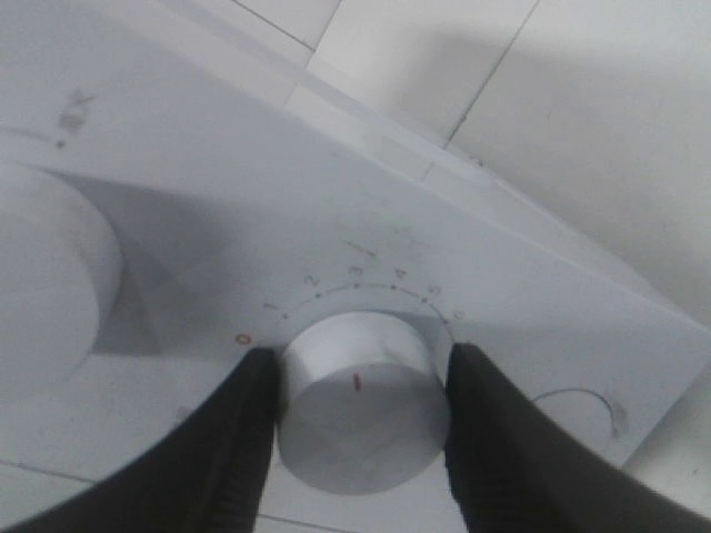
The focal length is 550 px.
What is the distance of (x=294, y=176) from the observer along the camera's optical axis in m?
0.106

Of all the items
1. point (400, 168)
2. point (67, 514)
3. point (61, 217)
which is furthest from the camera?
point (400, 168)

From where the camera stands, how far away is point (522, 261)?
0.407 feet

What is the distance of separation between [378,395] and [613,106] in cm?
20.7

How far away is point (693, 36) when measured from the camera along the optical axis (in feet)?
0.752

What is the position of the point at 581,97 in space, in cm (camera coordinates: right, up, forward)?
(11.3, 7.4, 27.9)

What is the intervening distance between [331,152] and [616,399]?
0.102m

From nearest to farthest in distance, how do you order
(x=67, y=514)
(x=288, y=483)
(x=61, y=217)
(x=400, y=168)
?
(x=67, y=514), (x=61, y=217), (x=400, y=168), (x=288, y=483)

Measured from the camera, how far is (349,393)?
107mm

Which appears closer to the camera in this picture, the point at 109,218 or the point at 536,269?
the point at 109,218

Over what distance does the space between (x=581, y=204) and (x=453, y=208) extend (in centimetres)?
15.3

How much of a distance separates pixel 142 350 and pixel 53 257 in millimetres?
35

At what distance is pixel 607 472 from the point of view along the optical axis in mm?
75

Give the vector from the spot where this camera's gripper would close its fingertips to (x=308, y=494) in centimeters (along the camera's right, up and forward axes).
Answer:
(-1.2, -3.1, 1.9)

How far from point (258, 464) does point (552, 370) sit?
7.6 cm

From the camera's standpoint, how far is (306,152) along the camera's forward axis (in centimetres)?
10.5

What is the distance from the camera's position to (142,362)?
4.56 inches

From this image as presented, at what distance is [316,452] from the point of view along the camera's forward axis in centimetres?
11.1

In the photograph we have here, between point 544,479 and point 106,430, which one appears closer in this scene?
point 544,479

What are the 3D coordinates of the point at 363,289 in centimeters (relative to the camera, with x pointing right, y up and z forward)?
(0.2, -0.9, 11.8)

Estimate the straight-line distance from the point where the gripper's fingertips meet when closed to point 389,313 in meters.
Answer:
0.018

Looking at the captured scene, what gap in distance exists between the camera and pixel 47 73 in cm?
9.1

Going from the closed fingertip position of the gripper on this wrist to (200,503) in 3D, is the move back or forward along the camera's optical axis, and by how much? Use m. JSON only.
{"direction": "back", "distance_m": 0.056}

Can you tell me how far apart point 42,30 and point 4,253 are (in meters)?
0.036

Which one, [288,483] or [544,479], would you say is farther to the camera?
[288,483]

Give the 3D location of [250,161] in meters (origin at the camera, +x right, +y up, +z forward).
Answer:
(-0.020, 0.016, 0.103)

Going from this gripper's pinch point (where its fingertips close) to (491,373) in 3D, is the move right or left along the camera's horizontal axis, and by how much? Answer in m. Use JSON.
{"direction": "right", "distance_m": 0.026}
